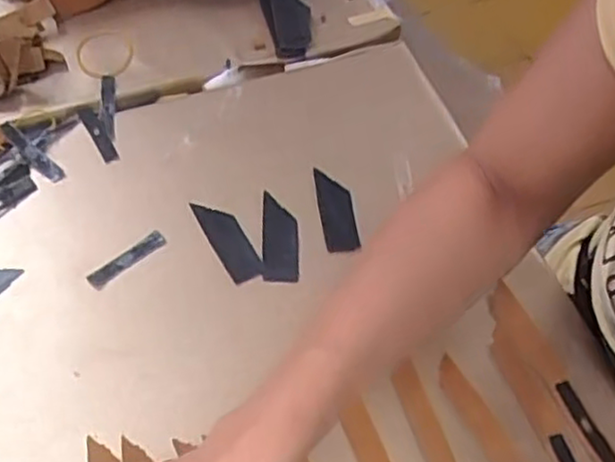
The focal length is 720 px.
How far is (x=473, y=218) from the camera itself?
376mm

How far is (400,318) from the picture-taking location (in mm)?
351

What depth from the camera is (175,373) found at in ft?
1.34

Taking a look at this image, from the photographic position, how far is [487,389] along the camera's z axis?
1.383 ft

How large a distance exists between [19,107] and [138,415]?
0.795 feet

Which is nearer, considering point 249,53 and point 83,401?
point 83,401

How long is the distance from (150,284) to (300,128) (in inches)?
6.20

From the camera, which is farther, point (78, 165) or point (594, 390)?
point (78, 165)

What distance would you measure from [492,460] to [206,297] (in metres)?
0.19

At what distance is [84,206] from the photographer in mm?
459

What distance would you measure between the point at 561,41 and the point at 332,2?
0.29 metres

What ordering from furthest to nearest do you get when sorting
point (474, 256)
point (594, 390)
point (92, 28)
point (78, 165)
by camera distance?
point (92, 28)
point (78, 165)
point (594, 390)
point (474, 256)

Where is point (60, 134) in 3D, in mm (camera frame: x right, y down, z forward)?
(-172, -67, 491)

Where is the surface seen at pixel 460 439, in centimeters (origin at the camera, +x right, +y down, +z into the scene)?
(8.5, 11.6, 40.5)

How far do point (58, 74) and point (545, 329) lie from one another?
1.230ft

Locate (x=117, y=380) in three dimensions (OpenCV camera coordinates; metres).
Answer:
(-0.108, 0.085, 0.404)

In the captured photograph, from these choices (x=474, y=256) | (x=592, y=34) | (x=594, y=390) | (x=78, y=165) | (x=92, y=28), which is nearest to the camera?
(x=592, y=34)

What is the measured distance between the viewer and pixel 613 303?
0.929 ft

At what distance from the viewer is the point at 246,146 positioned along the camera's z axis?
50.0 cm

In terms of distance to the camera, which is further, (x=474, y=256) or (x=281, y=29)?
(x=281, y=29)

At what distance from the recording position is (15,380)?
0.40 meters

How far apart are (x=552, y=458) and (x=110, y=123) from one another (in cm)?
35.3

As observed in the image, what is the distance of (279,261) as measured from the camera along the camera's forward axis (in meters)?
0.46
